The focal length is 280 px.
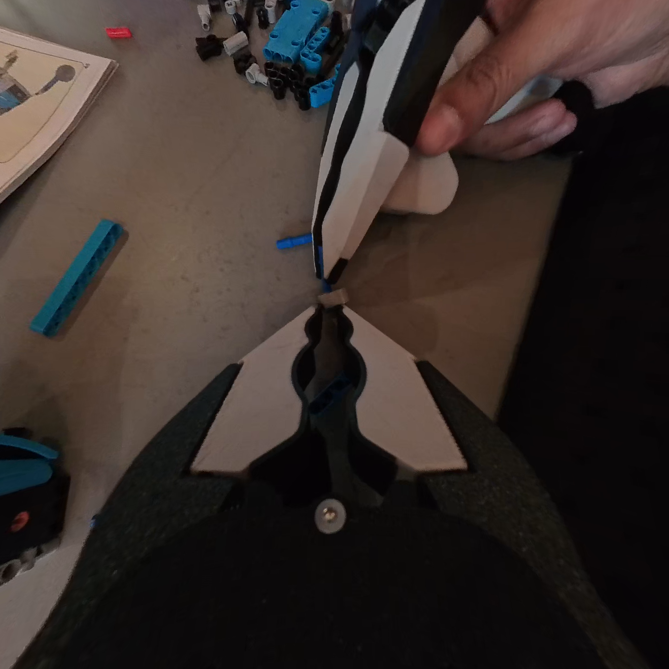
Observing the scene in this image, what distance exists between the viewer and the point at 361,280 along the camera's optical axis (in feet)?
0.525

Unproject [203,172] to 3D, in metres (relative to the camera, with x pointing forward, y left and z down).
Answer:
(0.175, 0.082, -0.101)

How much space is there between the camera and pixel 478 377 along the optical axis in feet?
0.485

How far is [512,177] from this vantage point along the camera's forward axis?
17.5cm

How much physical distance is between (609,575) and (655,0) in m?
0.213

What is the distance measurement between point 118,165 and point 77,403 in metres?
0.145

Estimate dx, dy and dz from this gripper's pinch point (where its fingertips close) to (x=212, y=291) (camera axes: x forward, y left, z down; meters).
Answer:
(0.006, 0.069, -0.010)

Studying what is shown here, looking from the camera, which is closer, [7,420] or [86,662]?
[86,662]

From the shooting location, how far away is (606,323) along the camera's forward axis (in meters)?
0.136

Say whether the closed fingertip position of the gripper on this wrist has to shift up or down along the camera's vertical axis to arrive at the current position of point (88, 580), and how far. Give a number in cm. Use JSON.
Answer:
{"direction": "down", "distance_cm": 5.5}

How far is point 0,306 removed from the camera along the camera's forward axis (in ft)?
0.508

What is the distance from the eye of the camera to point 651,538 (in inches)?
4.44

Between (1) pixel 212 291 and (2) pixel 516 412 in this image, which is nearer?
(2) pixel 516 412

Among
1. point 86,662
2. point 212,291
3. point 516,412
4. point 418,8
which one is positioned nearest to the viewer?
point 86,662

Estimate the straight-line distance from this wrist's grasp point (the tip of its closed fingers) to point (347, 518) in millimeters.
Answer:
112

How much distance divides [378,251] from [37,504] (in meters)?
0.201

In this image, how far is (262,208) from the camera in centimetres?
17.0

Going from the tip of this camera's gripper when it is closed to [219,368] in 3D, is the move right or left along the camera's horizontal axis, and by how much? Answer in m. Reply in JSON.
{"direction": "left", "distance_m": 0.061}

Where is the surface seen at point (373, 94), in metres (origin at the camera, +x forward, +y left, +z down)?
(0.108, -0.015, -0.093)

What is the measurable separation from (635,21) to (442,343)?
13.9 cm

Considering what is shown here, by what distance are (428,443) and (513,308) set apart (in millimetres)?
124

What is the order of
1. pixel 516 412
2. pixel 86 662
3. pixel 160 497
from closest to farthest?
pixel 86 662, pixel 160 497, pixel 516 412

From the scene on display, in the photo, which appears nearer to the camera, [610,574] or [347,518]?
[347,518]

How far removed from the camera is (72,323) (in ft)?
0.502

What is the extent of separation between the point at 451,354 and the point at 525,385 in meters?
0.037

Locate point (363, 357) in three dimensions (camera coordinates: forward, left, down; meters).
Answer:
(0.097, -0.010, 0.008)

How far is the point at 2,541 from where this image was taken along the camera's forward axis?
10.7cm
